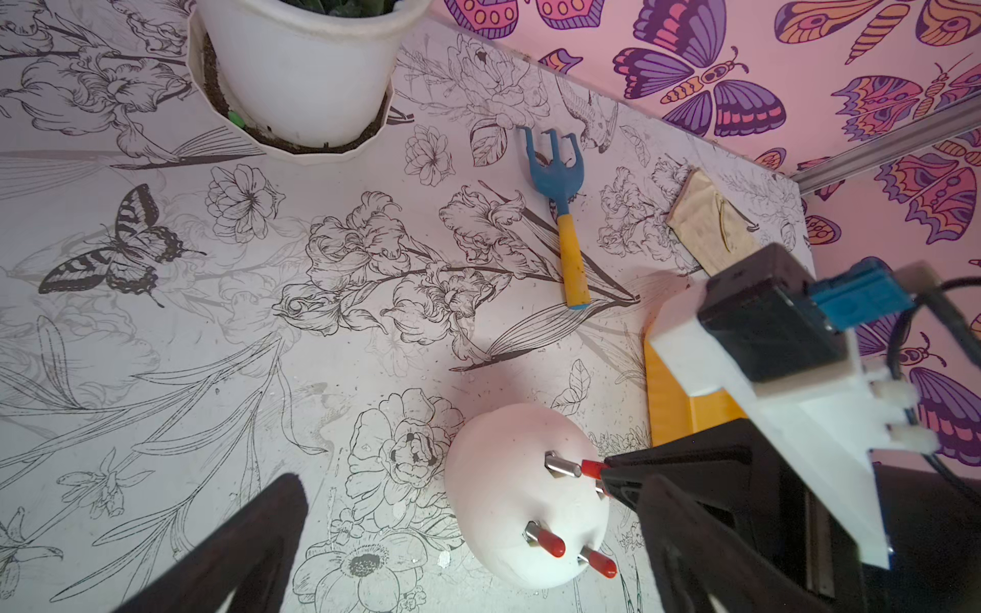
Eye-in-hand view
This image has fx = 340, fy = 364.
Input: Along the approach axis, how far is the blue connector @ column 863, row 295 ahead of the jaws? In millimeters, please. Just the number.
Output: 23
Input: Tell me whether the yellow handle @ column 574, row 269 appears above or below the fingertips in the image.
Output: above
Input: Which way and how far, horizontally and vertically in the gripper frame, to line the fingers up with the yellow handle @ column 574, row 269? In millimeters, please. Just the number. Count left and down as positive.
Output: -112, 56
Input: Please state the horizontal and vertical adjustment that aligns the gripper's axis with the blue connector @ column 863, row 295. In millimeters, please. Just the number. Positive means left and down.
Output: -108, -46
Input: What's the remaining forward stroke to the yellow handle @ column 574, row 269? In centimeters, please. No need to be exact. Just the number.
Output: 30
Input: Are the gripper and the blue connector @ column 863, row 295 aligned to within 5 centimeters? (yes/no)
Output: no
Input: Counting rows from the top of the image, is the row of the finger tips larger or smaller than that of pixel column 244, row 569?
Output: smaller
